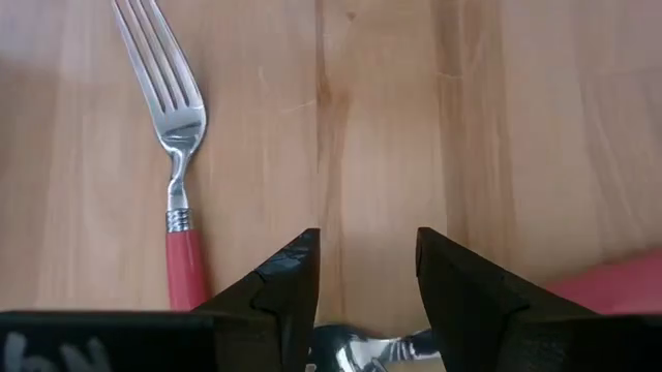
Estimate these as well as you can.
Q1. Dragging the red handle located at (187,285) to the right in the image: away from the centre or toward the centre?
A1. toward the centre

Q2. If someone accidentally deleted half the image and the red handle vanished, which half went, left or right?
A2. left

